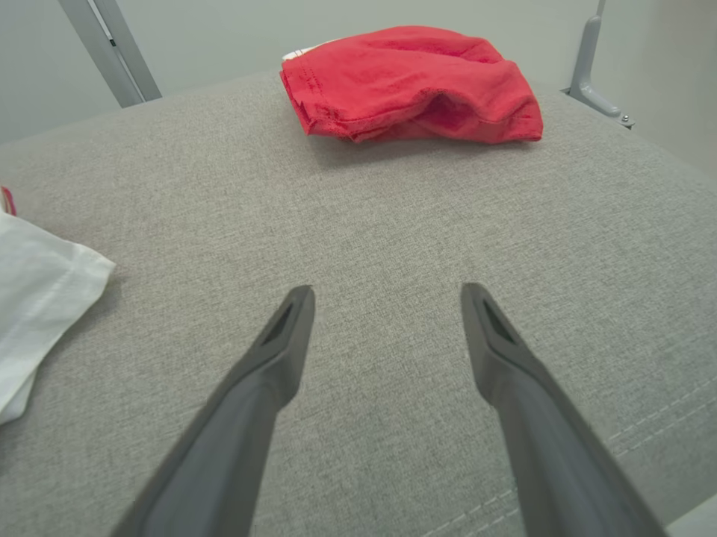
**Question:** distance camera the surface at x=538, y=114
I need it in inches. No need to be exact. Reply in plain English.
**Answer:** From the lens, the surface at x=538, y=114 is about 9 in away.

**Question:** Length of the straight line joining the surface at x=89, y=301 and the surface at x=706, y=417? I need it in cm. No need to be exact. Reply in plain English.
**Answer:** The distance of the surface at x=89, y=301 from the surface at x=706, y=417 is about 28 cm.

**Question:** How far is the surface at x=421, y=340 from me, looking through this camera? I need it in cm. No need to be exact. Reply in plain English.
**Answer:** The range from the camera to the surface at x=421, y=340 is 16 cm.

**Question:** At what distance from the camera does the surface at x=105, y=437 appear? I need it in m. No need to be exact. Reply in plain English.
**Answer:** In camera coordinates, the surface at x=105, y=437 has a depth of 0.15 m.

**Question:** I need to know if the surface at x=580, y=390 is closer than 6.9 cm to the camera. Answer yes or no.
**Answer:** No

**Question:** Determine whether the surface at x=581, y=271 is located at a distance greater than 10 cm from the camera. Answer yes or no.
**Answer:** Yes

